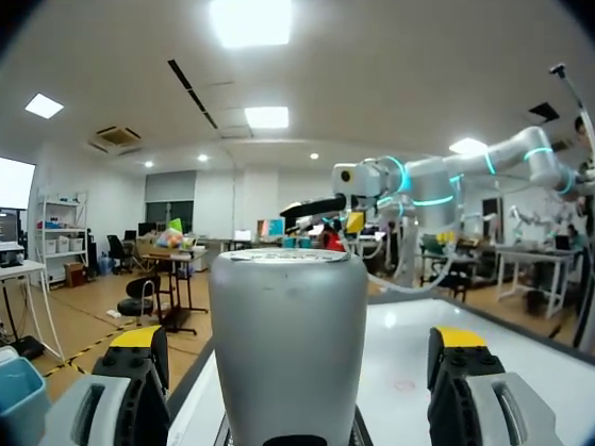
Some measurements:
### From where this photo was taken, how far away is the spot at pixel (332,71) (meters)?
approx. 2.00 metres

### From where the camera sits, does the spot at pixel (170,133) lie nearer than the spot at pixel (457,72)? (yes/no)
no

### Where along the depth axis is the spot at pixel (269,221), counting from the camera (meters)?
approx. 4.80 metres

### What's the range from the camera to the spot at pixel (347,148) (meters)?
approx. 4.09 metres

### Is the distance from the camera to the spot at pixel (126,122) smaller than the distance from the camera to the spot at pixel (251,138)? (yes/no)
yes

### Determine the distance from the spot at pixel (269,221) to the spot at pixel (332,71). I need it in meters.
approx. 3.37 metres

